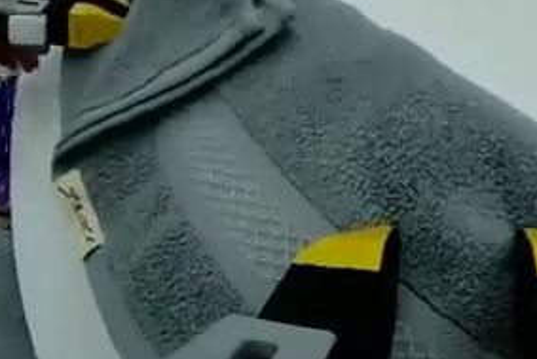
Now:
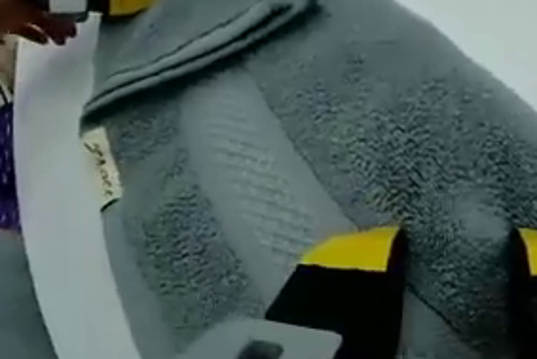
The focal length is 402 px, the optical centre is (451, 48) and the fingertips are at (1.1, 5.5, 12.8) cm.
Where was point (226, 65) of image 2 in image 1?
[199, 95]
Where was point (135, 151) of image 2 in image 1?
[113, 191]
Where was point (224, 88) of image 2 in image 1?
[199, 119]
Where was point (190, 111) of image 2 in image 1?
[166, 145]
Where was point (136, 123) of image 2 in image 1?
[110, 162]
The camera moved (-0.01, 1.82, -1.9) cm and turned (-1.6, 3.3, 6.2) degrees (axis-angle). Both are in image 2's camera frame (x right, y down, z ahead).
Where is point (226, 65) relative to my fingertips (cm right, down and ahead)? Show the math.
Same point in image 1: (199, 95)
Lens distortion: too large to triangulate
Depth by eye ≈ 16.5 cm
Right of the camera ≈ -10.4 cm
Down from the camera ≈ 0.8 cm
From the fingertips = (right, down, depth) − fingertips = (-10.4, 0.8, 16.5) − (1.1, 5.5, 12.8) = (-11.5, -4.7, 3.7) cm
Between the fingers? no
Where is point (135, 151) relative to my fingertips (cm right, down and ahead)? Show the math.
Same point in image 1: (113, 191)
Lens distortion: too large to triangulate
Depth by eye ≈ 13.6 cm
Right of the camera ≈ -14.3 cm
Down from the camera ≈ 4.6 cm
From the fingertips = (right, down, depth) − fingertips = (-14.3, 4.6, 13.6) − (1.1, 5.5, 12.8) = (-15.4, -0.9, 0.8) cm
Between the fingers? no
